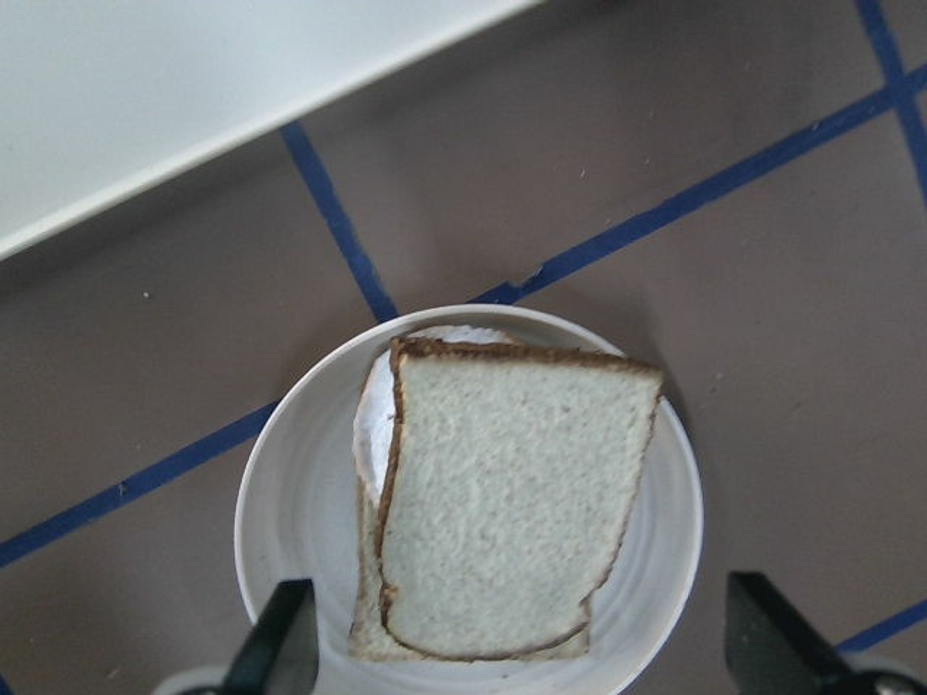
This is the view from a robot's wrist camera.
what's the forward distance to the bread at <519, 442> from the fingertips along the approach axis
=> 10.1 centimetres ahead.
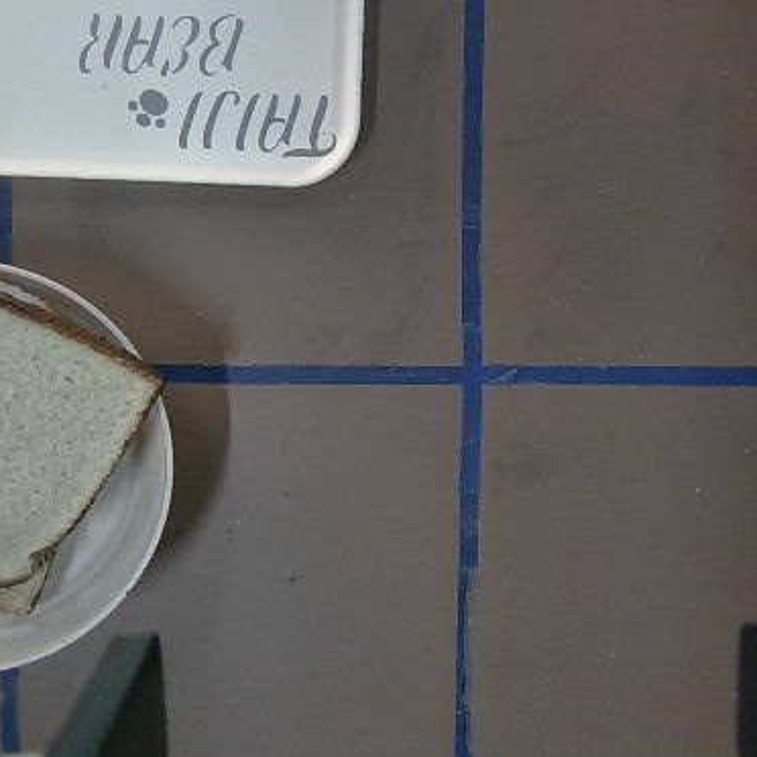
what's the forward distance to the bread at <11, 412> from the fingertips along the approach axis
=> 28.5 centimetres ahead.
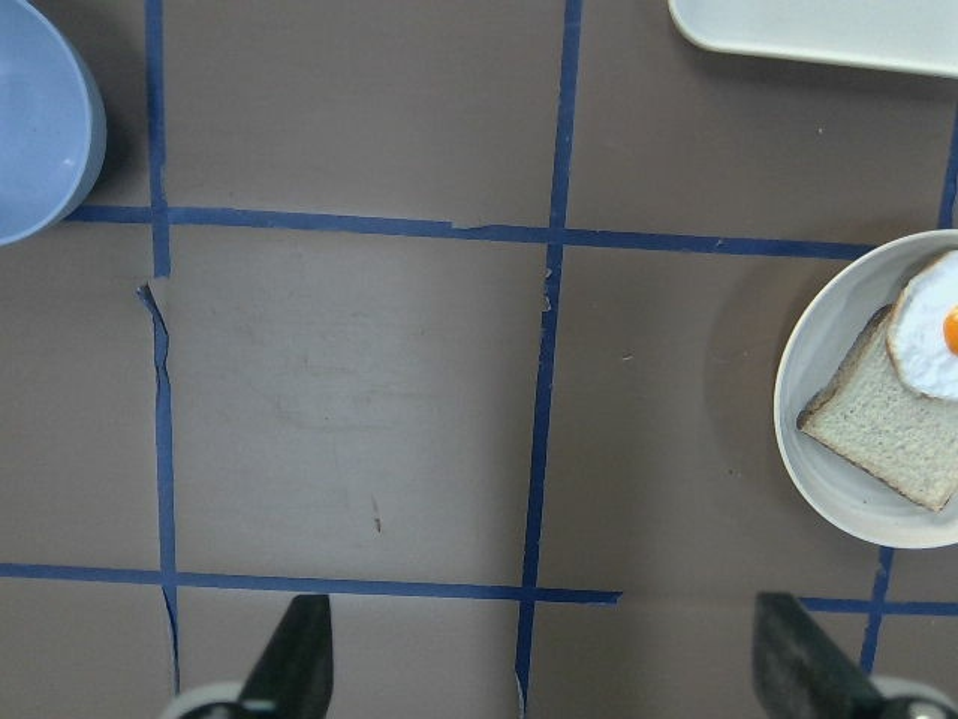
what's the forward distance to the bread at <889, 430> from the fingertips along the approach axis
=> 27.5 centimetres ahead.
